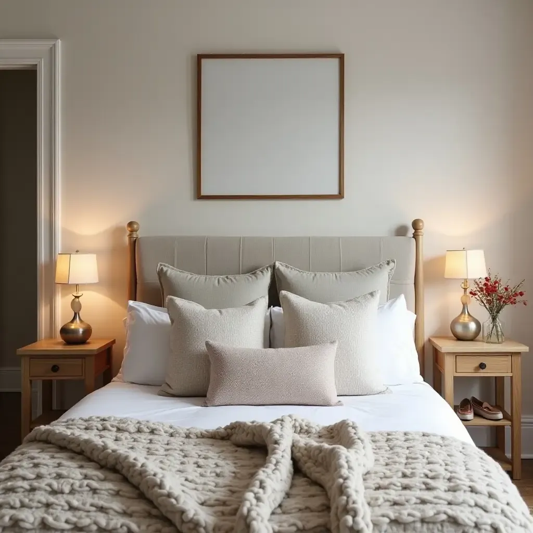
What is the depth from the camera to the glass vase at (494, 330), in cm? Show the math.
Edge pixels: (490, 316), (490, 343)
Actual size parallel to the image plane ≈ 14.4 cm
Size in the image = 343 - 316 = 27 px
Focal length ≈ 550 px
Distance from the camera = focal length × actual size / size in the image = 550 × 14.4 / 27 = 293.3 cm
